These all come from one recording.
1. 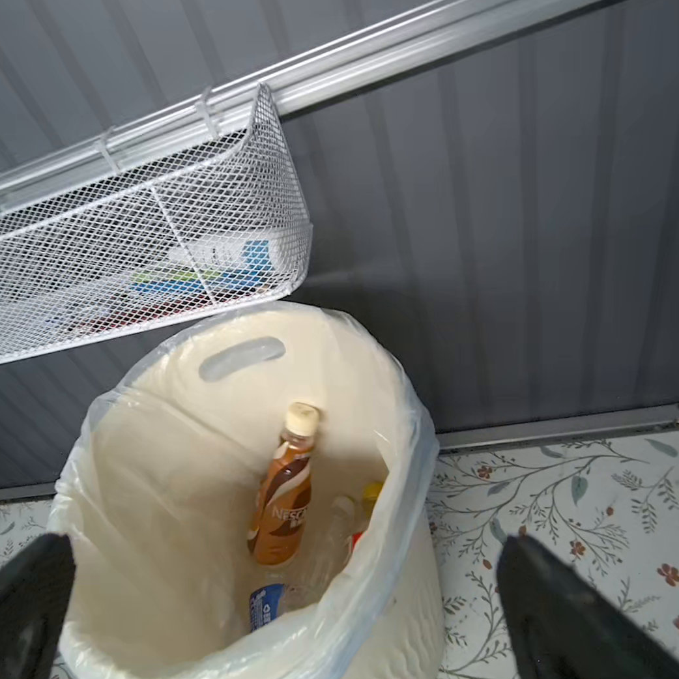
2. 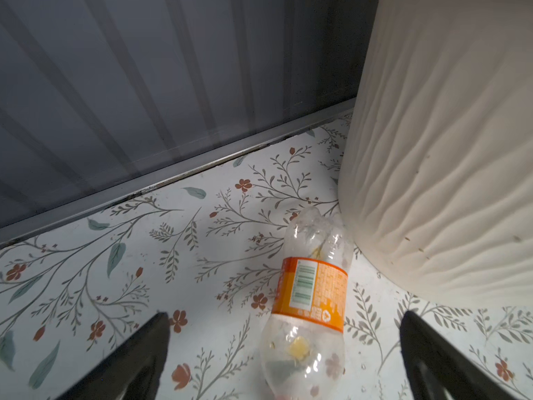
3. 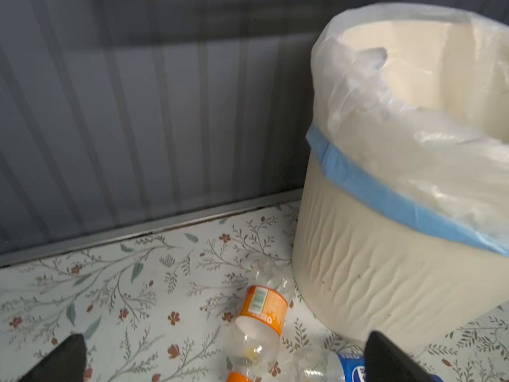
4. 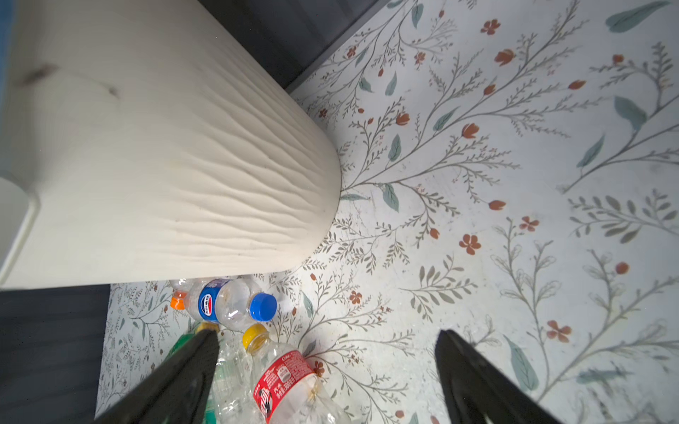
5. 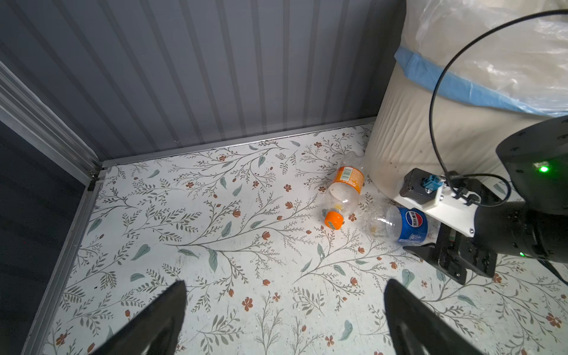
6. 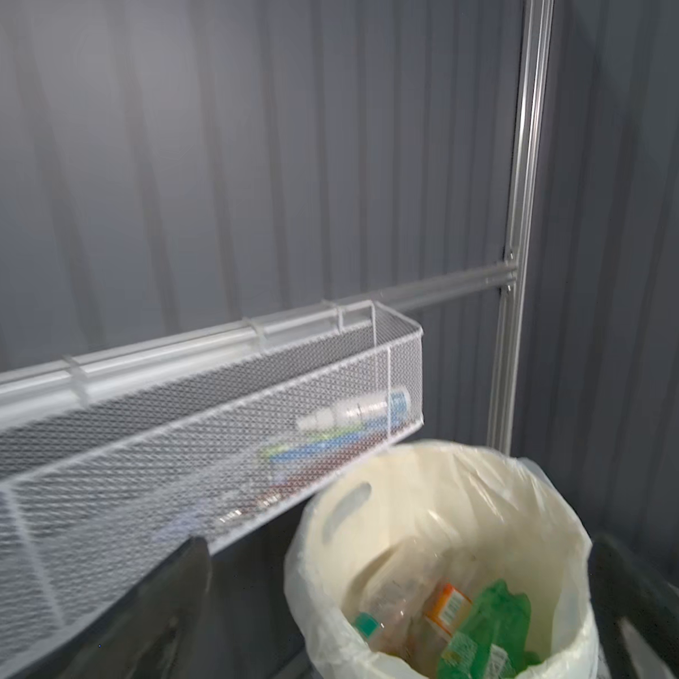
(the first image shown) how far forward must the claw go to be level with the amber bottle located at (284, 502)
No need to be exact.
255 mm or so.
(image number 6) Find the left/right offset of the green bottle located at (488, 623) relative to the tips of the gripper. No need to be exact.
Looks like 101 mm right.
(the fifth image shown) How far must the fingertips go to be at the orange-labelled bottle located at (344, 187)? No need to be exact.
About 294 mm.
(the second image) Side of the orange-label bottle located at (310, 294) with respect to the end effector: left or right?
Hmm, right.
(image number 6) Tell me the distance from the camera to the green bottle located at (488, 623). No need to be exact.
About 407 mm.
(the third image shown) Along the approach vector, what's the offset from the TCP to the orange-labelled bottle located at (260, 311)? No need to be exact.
About 176 mm.
